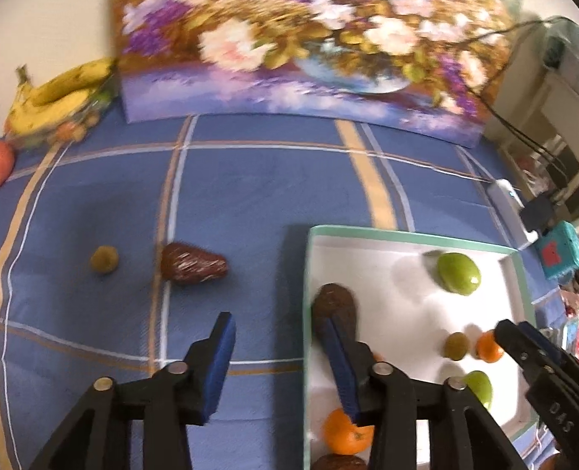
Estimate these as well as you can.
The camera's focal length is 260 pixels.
Any idea how far the blue plaid tablecloth at pixel 230,191 is from the point at 216,148?
2.7 inches
Please determine how far apart the small matte yellowish fruit at pixel 103,259 and the point at 241,133 are.
8.2 inches
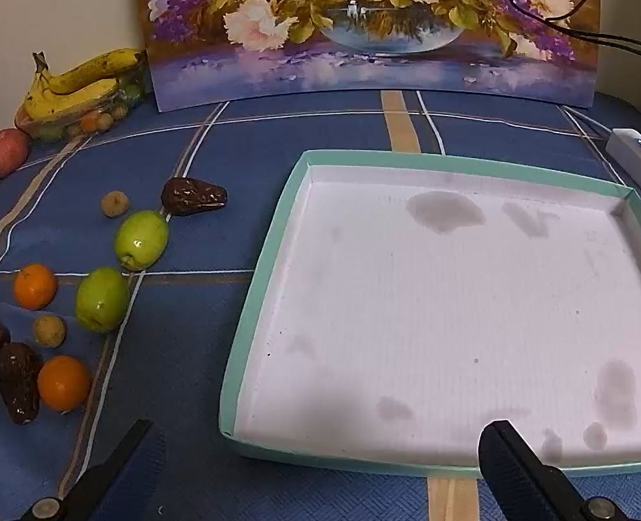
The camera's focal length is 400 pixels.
Any idea how far the point at 547,386 is from the tray at pixel 257,307?
6.8 inches
Please determine how far apart the point at 544,260 and the point at 467,206 are.
2.9 inches
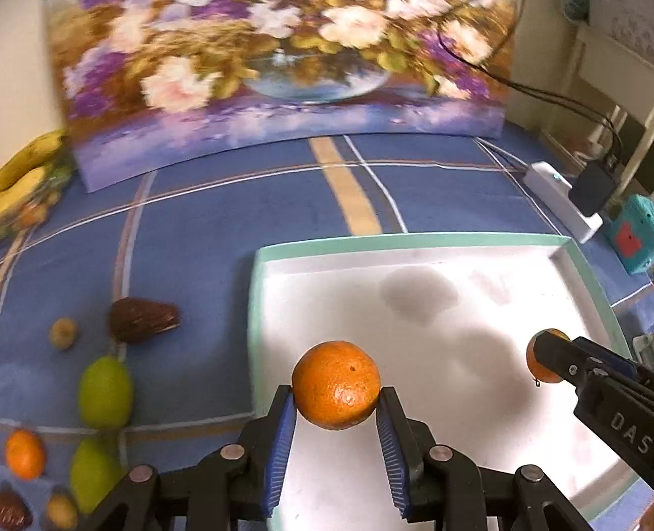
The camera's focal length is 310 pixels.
Any idea how far the round orange tangerine at pixel 335,384 is from the point at 417,52?
15.2 inches
Please determine how far apart the point at 423,57 and the point at 171,425 are.
17.7 inches
